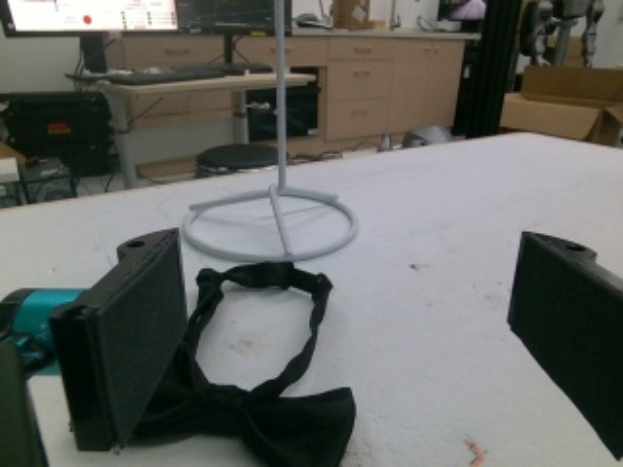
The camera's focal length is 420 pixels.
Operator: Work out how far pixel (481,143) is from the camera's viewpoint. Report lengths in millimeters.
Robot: 626 millimetres
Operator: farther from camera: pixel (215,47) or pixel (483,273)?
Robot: Pixel (215,47)
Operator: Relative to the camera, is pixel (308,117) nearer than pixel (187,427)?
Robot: No
